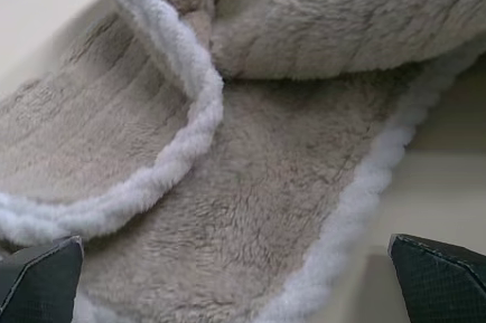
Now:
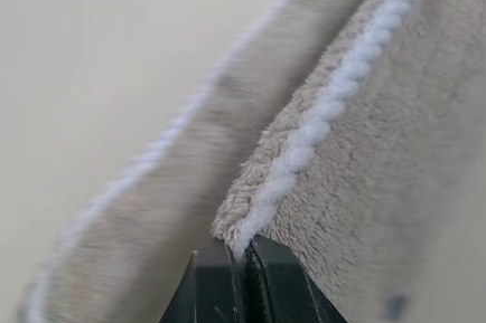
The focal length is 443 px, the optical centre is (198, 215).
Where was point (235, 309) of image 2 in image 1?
on the gripper
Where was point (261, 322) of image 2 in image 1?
on the gripper
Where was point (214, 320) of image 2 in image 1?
on the gripper
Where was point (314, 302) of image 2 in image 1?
on the gripper
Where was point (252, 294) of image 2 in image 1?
on the gripper
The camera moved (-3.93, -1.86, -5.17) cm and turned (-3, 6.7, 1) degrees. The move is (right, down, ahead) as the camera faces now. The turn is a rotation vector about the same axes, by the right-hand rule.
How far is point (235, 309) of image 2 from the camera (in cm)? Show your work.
Same point in image 1: it moves with the camera, so can't triangulate
Estimated depth ≈ 6.8 cm
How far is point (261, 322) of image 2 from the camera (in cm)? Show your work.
Same point in image 1: it moves with the camera, so can't triangulate
Estimated depth ≈ 6.9 cm
